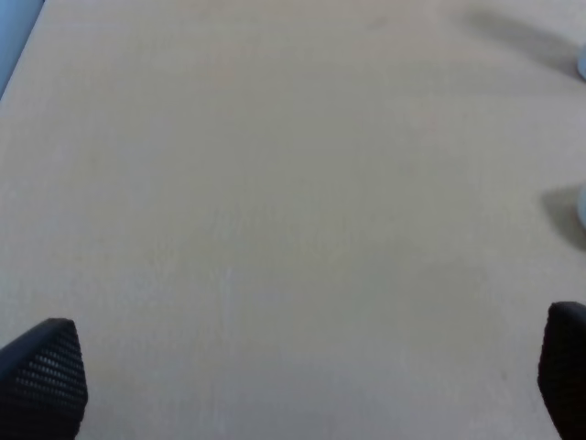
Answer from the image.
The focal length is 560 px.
Out of the point at (x=341, y=49) and the point at (x=222, y=183), closest to the camera is the point at (x=222, y=183).
From the viewpoint of this photo, the point at (x=528, y=107) is 49.9 cm away.
In the comparison between the point at (x=352, y=215) and the point at (x=484, y=68), the closer to the camera is the point at (x=352, y=215).
The distance from the point at (x=366, y=283) to the point at (x=222, y=183) is 14.0 cm.
From the lens, the point at (x=548, y=102) is about 50.3 cm away.
